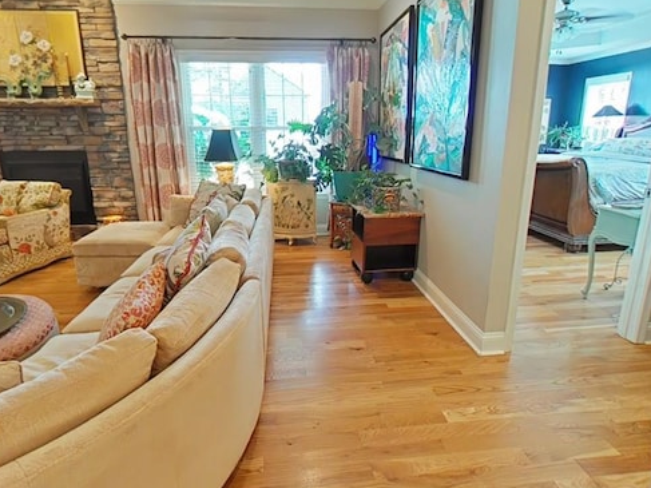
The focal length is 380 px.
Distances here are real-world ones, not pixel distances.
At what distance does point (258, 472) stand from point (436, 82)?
8.52 feet

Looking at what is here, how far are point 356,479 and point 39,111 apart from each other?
4.93 meters

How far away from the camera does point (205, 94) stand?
442cm

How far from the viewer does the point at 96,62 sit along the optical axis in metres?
4.11

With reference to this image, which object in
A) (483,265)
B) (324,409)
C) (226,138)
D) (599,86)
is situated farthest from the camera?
(599,86)

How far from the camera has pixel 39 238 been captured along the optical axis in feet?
11.8

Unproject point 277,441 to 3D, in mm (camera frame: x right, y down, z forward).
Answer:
(-211, 859, 1732)

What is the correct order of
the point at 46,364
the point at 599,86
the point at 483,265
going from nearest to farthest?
the point at 46,364 → the point at 483,265 → the point at 599,86

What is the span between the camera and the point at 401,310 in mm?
2908

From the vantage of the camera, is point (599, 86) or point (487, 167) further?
point (599, 86)

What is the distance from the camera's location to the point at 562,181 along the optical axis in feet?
13.5

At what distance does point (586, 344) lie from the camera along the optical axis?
8.11ft

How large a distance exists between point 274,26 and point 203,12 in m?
0.78

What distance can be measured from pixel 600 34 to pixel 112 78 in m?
7.17

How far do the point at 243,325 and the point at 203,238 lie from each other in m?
0.61

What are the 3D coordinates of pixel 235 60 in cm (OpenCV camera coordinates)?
(-104, -213, 430)

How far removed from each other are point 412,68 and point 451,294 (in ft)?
6.20

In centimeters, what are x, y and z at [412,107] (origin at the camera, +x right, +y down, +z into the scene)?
(74, -118, 322)

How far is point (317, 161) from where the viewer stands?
4.34 meters

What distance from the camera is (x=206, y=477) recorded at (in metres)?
1.32

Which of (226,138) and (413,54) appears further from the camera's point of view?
(226,138)

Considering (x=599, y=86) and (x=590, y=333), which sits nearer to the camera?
(x=590, y=333)

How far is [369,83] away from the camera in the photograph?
4.41 m
